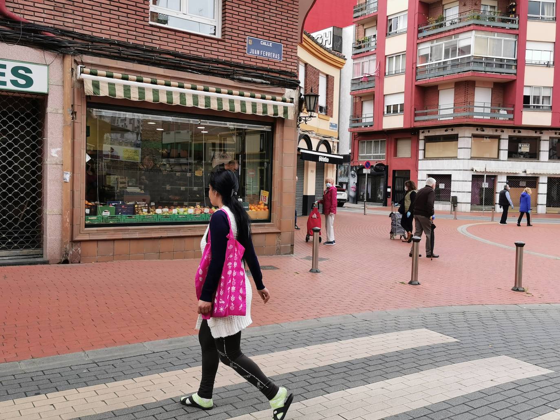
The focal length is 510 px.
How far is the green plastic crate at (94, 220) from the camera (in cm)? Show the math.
Edge pixels: (85, 220), (103, 219)
Actual span ≈ 34.9 cm
Apparent span = √((103 − 85)² + (220 − 219)²) = 18 px
Distance from the camera = focal length × actual span / apparent span = 510 × 34.9 / 18 = 988.8 cm
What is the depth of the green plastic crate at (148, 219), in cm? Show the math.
Edge pixels: (136, 215), (156, 214)
Actual span ≈ 41.4 cm
Apparent span = √((156 − 136)² + (215 − 214)²) = 20 px
Distance from the camera = focal length × actual span / apparent span = 510 × 41.4 / 20 = 1055.7 cm
